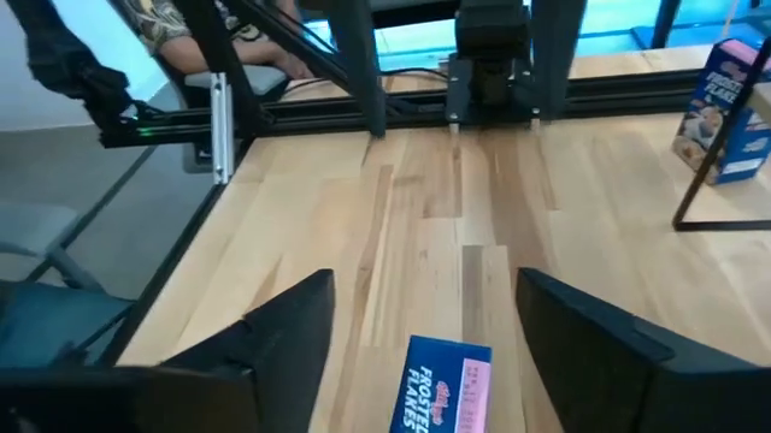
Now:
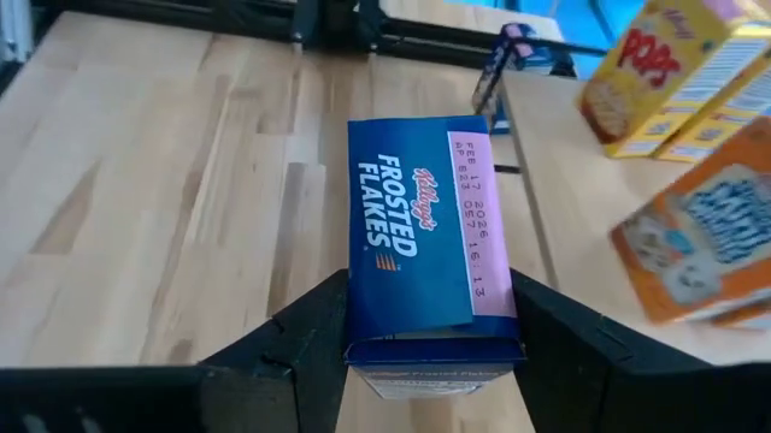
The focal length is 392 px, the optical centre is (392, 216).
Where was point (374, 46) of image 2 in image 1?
[535, 111]
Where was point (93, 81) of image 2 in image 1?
[275, 189]
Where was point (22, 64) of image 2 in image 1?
[225, 185]
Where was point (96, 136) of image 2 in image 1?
[277, 238]
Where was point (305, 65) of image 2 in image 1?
[464, 143]
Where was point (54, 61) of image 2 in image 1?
[247, 178]
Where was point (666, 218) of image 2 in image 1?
out of view
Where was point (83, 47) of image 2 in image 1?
[268, 163]
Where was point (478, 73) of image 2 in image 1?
[676, 115]
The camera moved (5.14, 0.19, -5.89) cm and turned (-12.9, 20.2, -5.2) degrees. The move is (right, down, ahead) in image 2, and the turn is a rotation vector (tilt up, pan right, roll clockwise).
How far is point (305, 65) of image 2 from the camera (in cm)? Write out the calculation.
Same point in image 1: (464, 143)
Lens distortion: small
Without the rotation = (464, 143) rotated by (12.9, -20.2, 5.2) degrees = (335, 47)
Shift in x = 335 − 305 = 30 px
Pixels from centre = 335 − 392 = -57 px
Depth = (focal length × move right − pixels from centre × move ahead) / shift = (392 × 5.14 − (-57) × (-5.89)) / 30 = (2014.88 − 335.73) / 30 = 1679.15 / 30 = 56.0 cm
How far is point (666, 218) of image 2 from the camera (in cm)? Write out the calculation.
Same point in image 1: out of view, so can't triangulate
Depth ≈ 24.4 cm
